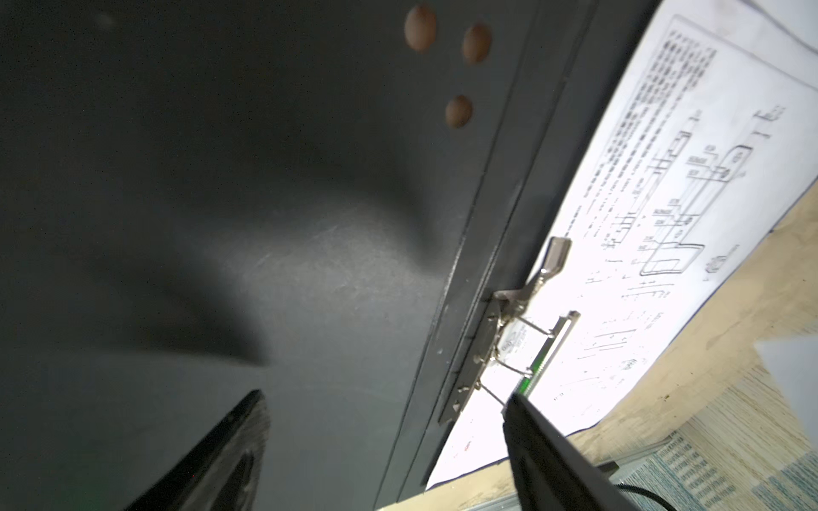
The forward offset of the drawing sheet at pixel <663, 177> from the gripper's fingertips along the tool axis is 0.07 m.
Looking down the gripper's axis, the fingertips are behind the metal clip at pixel <510, 318> by 0.05 m.
Pointing the fingers straight at the drawing sheet at pixel <663, 177> calls for a shift of 0.12 m to the right and 0.06 m up.
